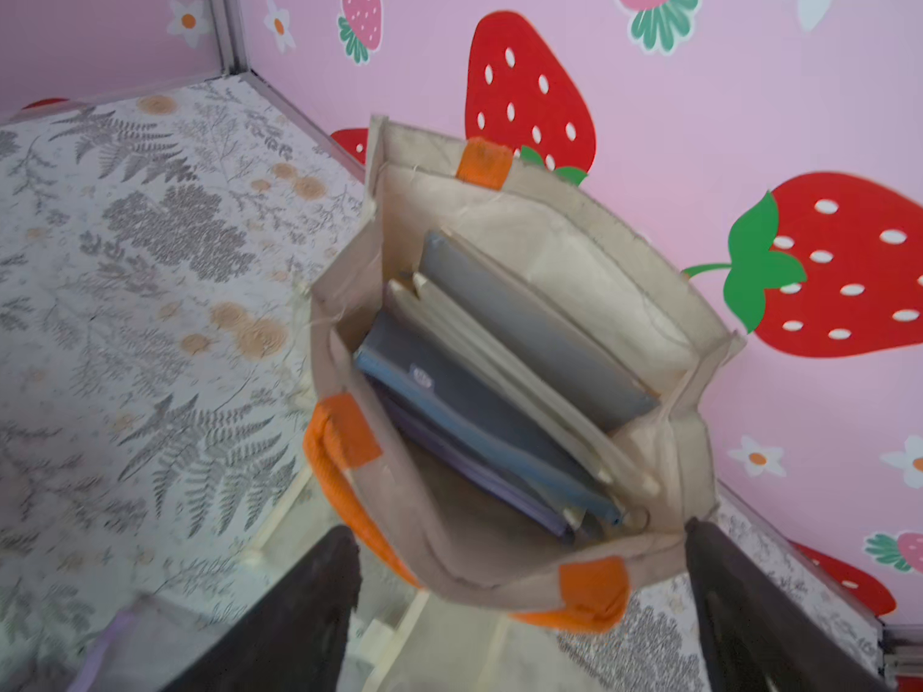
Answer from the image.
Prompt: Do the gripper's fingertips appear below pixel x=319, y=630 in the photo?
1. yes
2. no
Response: 2. no

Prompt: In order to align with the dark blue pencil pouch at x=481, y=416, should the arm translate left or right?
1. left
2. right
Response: 1. left

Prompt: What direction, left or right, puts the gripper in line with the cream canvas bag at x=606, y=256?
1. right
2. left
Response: 1. right

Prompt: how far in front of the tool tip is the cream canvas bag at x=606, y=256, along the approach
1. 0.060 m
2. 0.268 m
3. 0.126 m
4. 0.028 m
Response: 2. 0.268 m

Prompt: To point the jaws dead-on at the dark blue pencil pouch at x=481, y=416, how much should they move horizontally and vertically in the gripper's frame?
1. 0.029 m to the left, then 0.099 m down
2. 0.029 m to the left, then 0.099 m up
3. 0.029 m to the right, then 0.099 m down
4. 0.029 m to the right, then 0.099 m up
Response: 1. 0.029 m to the left, then 0.099 m down

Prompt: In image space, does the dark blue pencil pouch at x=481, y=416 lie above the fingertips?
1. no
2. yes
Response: 2. yes

